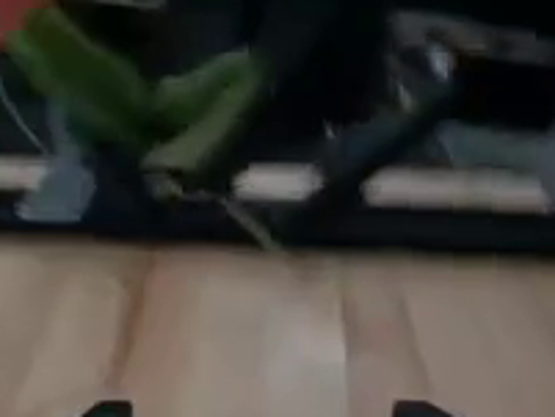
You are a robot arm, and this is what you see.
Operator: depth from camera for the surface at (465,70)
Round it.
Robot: Roughly 28 centimetres.
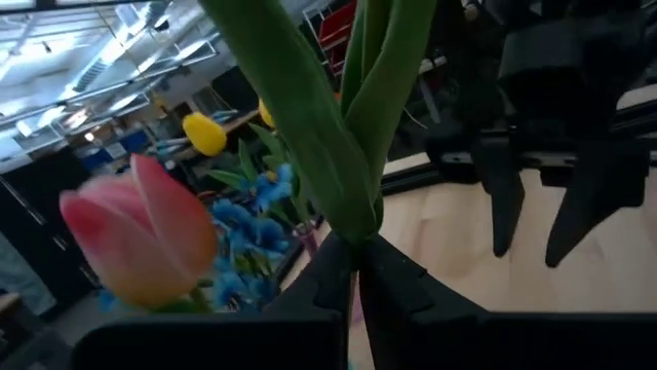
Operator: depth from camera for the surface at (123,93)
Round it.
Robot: Roughly 484 centimetres.
